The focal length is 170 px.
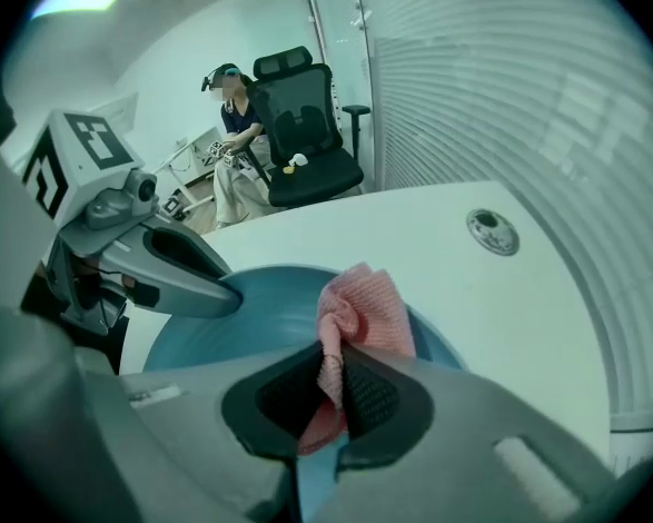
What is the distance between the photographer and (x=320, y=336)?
0.107 m

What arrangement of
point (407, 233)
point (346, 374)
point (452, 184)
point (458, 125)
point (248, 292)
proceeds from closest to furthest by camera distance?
point (346, 374) → point (248, 292) → point (407, 233) → point (452, 184) → point (458, 125)

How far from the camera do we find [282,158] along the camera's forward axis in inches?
40.00

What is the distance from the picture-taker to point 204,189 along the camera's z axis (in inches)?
92.22

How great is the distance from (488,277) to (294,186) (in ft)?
2.908

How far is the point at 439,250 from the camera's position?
138 millimetres

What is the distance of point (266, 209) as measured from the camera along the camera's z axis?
122.8 cm

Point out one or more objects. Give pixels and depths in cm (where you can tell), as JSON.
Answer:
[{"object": "cloth", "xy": [363, 308]}, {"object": "plate", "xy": [256, 306], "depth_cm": 13.1}]

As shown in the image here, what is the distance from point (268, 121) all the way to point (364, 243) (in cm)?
118.9

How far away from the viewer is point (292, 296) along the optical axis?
12.4 centimetres

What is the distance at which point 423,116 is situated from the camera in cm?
33.1

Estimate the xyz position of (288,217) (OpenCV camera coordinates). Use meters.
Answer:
(-0.047, -0.054, 0.201)

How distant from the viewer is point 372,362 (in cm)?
7.7

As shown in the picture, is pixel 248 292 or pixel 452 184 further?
pixel 452 184

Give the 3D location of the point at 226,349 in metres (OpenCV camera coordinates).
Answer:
(-0.087, 0.077, 0.126)

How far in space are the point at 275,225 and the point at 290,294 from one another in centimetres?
10.7

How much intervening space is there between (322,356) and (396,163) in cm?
80.0
